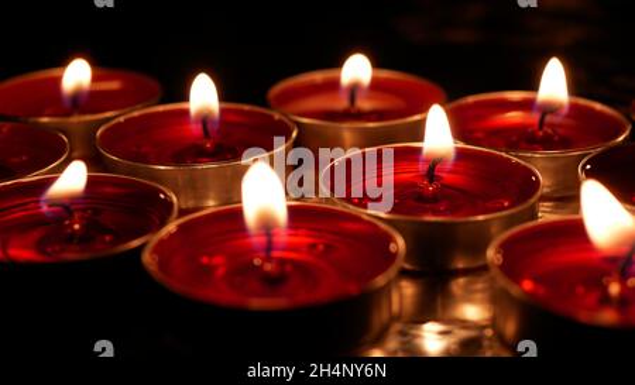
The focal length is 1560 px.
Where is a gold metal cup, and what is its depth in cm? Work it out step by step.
Position in the image: (199, 174)
Endpoints: (106, 167), (289, 150)
Size in the image = √((289 − 106)² + (167 − 150)²) = 184 px
Actual size ≈ 3.3 cm
Depth = focal length × actual size / size in the image = 1560 × 3.3 / 184 = 28.0 cm
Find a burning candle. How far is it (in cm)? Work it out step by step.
Position in the image: (281, 267)
Endpoints: (146, 250), (391, 281)
Size in the image = √((391 − 146)² + (281 − 250)²) = 247 px
Actual size ≈ 4.0 cm
Depth = focal length × actual size / size in the image = 1560 × 4.0 / 247 = 25.3 cm
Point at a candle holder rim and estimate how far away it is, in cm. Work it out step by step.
Position in the image: (263, 302)
Endpoints: (141, 263), (401, 263)
Size in the image = 401 − 141 = 260 px
Actual size ≈ 3.9 cm
Depth = focal length × actual size / size in the image = 1560 × 3.9 / 260 = 23.4 cm
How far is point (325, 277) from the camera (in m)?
0.253
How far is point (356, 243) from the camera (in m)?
0.259
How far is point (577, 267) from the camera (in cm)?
25.4
